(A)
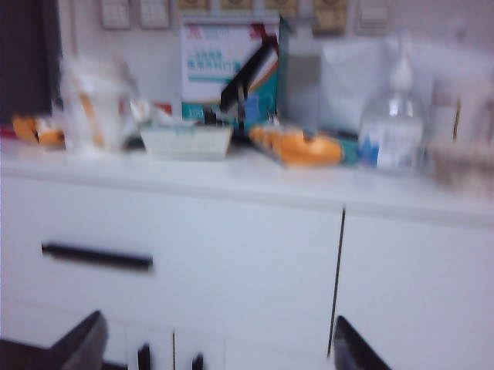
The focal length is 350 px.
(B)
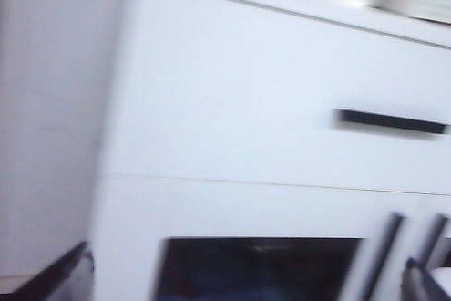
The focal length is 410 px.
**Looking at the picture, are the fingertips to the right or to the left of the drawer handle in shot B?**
Left

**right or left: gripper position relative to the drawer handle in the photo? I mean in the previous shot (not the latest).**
Right

